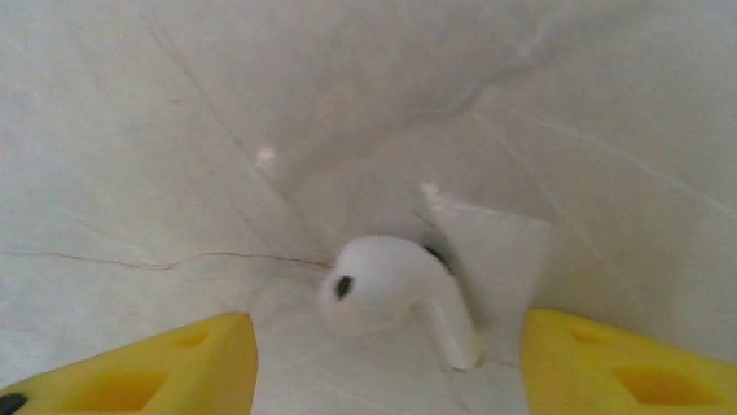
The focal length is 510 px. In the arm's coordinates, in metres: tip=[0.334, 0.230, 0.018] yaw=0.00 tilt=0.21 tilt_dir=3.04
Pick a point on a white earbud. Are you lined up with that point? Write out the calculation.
White earbud: pixel (387, 285)
Spot straight below the gripper: (393, 313)
Error right in the picture ≈ 0.000 m
Error up in the picture ≈ 0.013 m
Picture right, in the arm's axes = (cos(yaw), sin(yaw)) = (cos(0.00), sin(0.00)) = (1.000, 0.000)
Picture up, in the arm's axes = (-sin(yaw), cos(yaw)) = (0.000, 1.000)
Move = error right × picture right + error up × picture up = 0.000 × (1.000, 0.000) + 0.013 × (0.000, 1.000) = (0.000, 0.013) m
New position = tip + move = (0.334, 0.230) + (0.000, 0.013) = (0.334, 0.243) m
Length of the move = √(0.000² + 0.013²) = 0.013 m
Lined up (within 0.02 m)? 0.013 < 0.02, so yes
